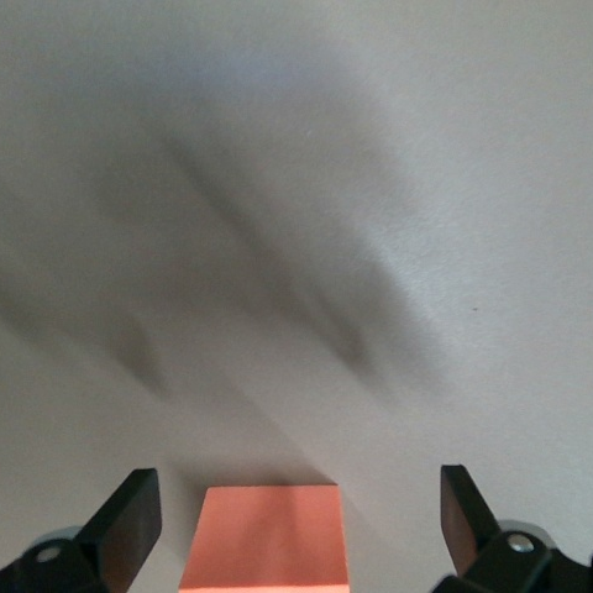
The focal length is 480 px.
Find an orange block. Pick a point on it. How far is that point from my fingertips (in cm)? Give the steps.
Where the fingertips would meet: pixel (301, 472), depth ≈ 16.4 cm
Orange block: pixel (264, 538), depth ≈ 19.1 cm
Ahead = object depth - fingertip depth = 19.1 - 16.4 = 2.7 cm
Right of the fingertips ≈ -1.6 cm
Down from the fingertips ≈ 3.7 cm
Distance = sqrt(ahead^2 + right^2 + down^2) = sqrt(2.7^2 + (-1.6)^2 + 3.7^2) = 4.9 cm
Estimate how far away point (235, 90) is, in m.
0.179
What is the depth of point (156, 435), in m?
0.215
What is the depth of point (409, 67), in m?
0.179
